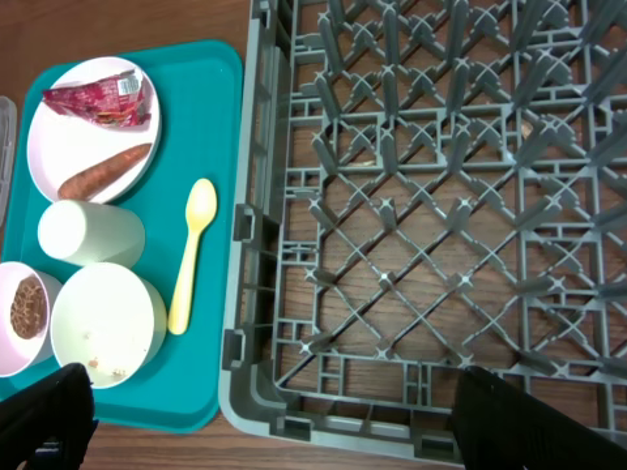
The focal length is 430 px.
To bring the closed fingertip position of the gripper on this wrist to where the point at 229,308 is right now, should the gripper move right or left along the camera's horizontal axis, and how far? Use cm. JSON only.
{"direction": "left", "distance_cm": 5.3}

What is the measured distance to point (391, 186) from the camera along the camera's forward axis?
0.400 m

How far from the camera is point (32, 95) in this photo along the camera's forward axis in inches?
19.94

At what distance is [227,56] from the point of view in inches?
18.13

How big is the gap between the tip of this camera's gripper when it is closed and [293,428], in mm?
234

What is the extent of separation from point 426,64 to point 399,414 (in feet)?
1.032

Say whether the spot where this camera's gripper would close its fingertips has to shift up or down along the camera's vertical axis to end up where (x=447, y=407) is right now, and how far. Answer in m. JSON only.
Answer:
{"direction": "down", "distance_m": 0.105}

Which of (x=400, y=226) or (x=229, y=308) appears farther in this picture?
(x=400, y=226)

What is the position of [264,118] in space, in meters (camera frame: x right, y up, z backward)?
(-0.044, 0.103, -0.372)

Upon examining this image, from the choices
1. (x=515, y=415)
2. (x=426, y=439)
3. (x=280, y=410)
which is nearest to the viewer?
(x=515, y=415)

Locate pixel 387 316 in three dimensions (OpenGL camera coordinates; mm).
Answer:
(63, -72, -380)

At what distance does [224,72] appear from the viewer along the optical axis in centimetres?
46.5

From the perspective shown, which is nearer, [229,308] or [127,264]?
[229,308]

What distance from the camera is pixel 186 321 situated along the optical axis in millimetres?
415

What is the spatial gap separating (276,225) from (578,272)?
9.61 inches

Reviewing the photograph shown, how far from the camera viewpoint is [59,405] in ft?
0.249

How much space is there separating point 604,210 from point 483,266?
0.092m

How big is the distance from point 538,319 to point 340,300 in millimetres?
158

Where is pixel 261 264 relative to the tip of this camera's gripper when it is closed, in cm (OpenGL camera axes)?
(-3.6, 0.9, -26.9)

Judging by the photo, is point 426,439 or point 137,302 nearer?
point 426,439

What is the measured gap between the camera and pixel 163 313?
1.332 ft

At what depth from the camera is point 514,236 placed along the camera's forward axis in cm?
36.3

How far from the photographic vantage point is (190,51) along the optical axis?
1.542 ft

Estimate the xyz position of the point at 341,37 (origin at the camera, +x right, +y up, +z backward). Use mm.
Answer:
(28, 202, -434)

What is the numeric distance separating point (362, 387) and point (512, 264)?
16.2cm

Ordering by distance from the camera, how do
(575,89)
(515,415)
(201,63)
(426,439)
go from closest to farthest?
(515,415), (426,439), (575,89), (201,63)

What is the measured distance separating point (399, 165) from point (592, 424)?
0.249 metres
